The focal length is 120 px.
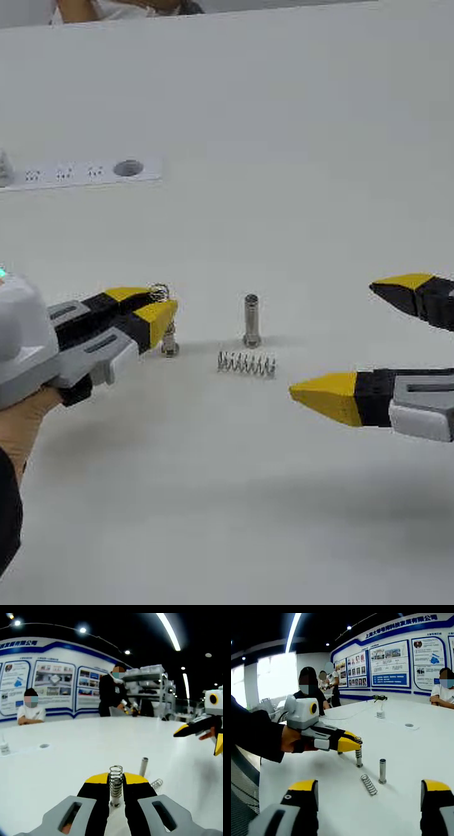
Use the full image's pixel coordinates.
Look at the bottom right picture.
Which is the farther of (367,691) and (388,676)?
(367,691)

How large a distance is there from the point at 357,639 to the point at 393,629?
1359mm

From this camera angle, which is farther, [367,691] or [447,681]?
[367,691]

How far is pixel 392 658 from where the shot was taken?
211.1 cm

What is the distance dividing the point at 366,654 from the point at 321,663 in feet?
7.928

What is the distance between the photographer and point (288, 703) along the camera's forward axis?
0.237m

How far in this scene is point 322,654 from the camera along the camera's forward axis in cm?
441.0

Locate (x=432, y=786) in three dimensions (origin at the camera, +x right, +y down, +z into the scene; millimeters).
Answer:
(105, 77, 97)

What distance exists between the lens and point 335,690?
2.553 meters

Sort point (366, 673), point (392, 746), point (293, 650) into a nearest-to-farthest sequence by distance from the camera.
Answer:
point (392, 746) < point (366, 673) < point (293, 650)

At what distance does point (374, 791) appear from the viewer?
18.4cm

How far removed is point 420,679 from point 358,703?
155.7cm

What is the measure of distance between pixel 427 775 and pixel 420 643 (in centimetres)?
235.5

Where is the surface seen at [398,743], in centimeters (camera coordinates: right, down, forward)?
(17.5, 6.1, 33.8)

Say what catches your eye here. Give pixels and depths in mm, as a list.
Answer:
- bare pin [382, 770]: 197 mm
- loose spring [368, 784]: 204 mm

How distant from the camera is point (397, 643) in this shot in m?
1.872

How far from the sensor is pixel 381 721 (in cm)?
54.3

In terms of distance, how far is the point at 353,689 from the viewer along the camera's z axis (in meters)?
3.690
